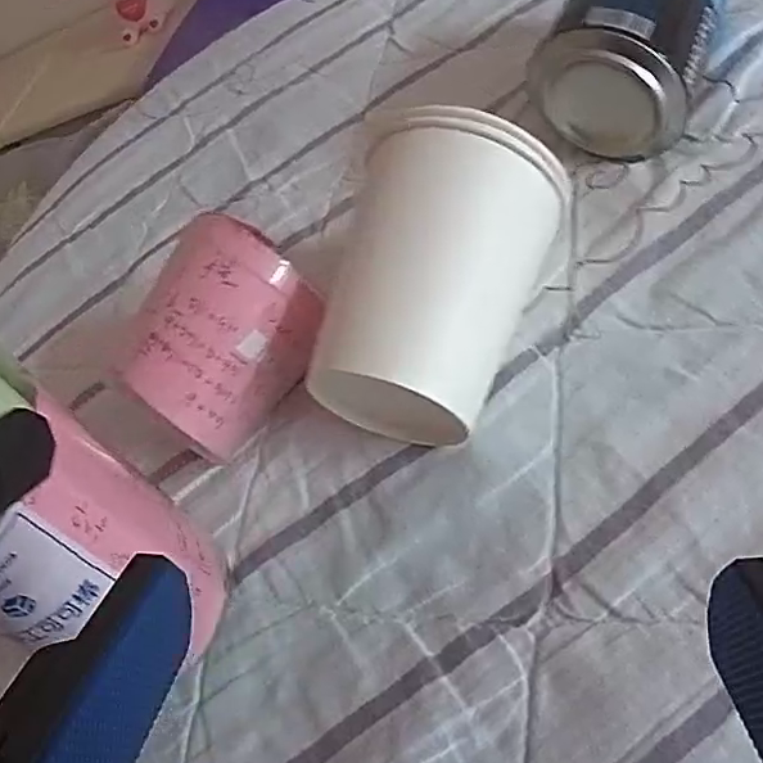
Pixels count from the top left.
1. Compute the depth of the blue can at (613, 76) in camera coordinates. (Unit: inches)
Around 10.8 inches
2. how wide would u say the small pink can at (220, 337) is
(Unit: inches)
Around 2.4 inches
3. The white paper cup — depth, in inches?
Around 9.3 inches
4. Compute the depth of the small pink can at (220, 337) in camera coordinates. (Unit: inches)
Around 9.9 inches
